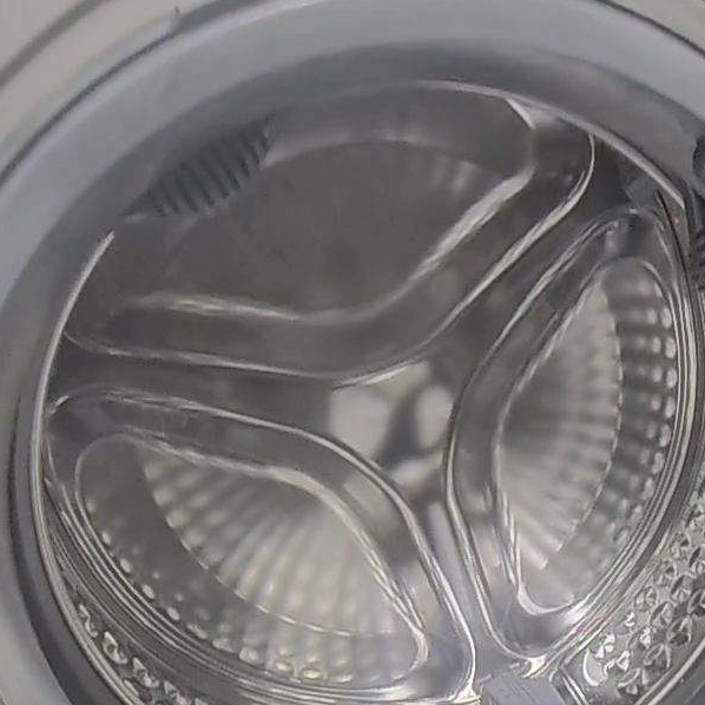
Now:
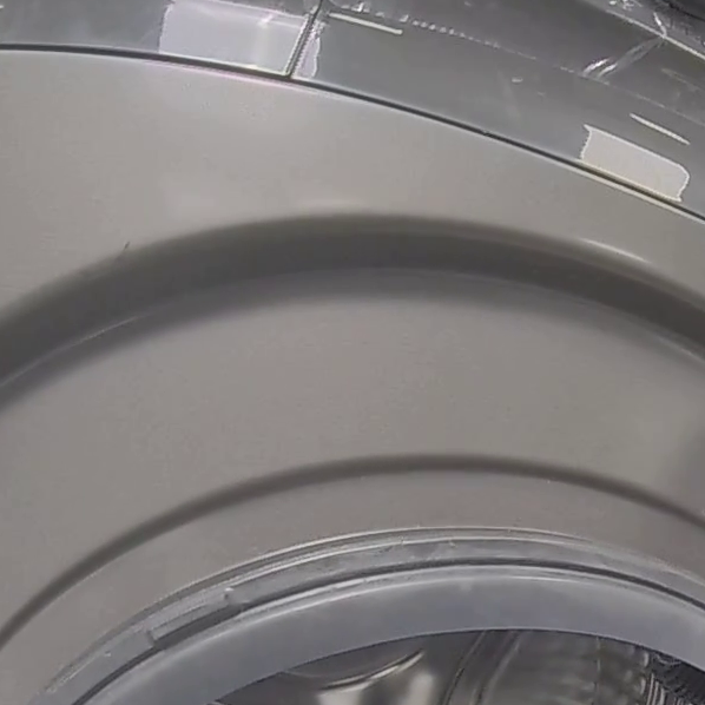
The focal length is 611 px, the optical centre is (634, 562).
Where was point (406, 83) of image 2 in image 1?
out of view
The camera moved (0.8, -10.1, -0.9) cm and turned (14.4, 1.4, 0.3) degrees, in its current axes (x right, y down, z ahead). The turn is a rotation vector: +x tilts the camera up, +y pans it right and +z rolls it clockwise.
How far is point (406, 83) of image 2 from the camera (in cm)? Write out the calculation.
In image 1: out of view, so can't triangulate
Estimated depth: about 10.6 cm
